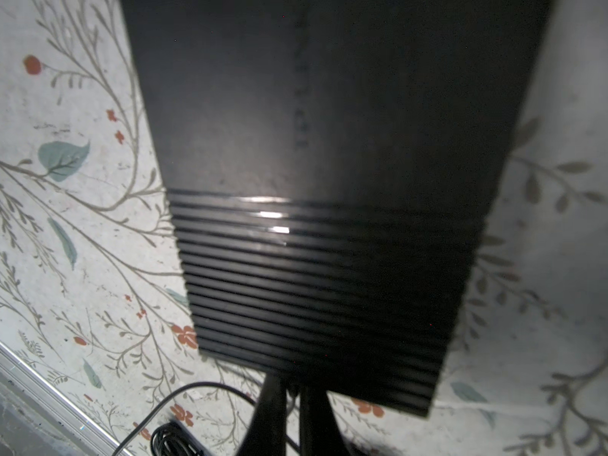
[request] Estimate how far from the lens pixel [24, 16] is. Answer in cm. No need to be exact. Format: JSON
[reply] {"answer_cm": 8}
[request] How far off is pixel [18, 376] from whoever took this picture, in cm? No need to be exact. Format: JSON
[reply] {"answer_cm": 22}
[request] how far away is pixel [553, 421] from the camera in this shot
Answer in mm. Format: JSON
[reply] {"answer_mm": 89}
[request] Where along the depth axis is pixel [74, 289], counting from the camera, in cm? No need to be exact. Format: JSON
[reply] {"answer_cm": 13}
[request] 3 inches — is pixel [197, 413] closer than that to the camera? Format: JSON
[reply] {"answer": false}
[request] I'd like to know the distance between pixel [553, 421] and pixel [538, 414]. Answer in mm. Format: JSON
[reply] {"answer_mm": 5}
